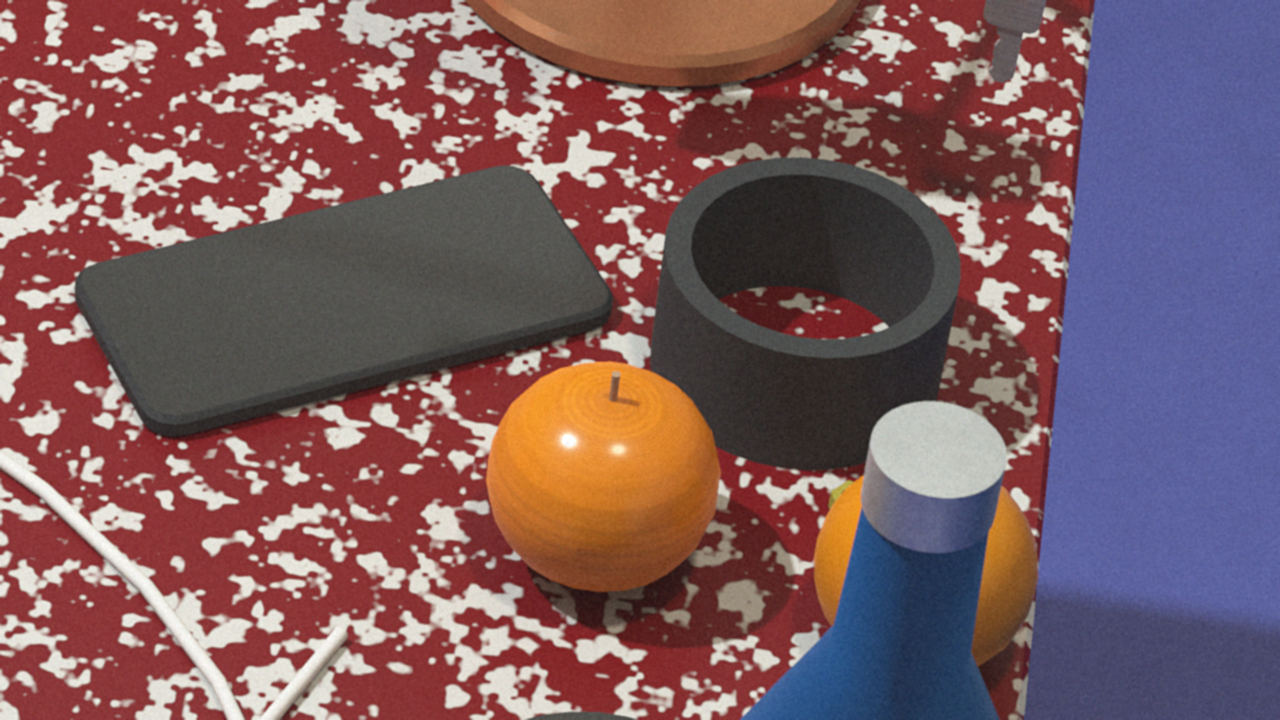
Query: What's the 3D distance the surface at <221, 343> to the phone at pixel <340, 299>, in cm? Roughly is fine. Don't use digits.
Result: Four centimetres.
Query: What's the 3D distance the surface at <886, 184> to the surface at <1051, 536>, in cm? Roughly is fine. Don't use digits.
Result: One hundred twenty-three centimetres.
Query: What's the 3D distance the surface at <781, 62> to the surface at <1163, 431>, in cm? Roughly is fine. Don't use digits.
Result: One hundred twenty-two centimetres.
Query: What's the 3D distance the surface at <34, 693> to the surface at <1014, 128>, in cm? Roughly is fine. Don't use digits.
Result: Forty-one centimetres.
